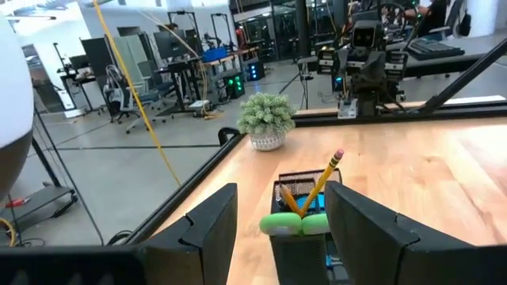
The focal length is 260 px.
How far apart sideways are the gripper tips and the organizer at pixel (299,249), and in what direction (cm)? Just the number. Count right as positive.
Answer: 2.8
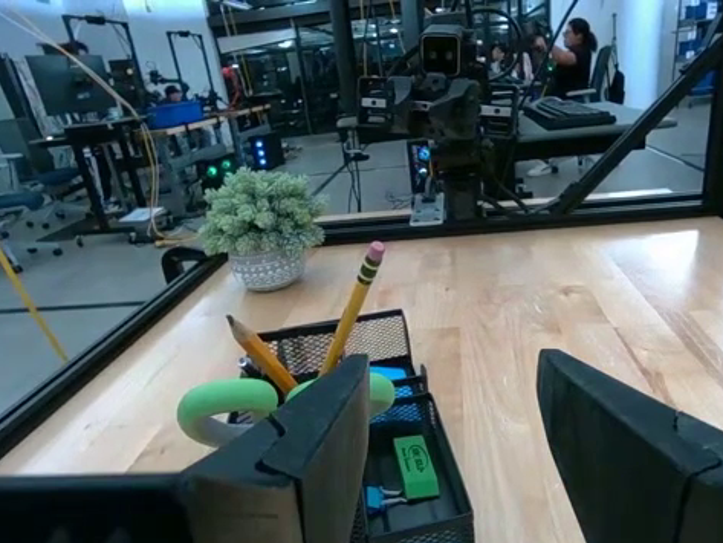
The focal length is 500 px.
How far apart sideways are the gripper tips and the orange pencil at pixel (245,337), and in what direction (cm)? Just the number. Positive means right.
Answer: -7.3
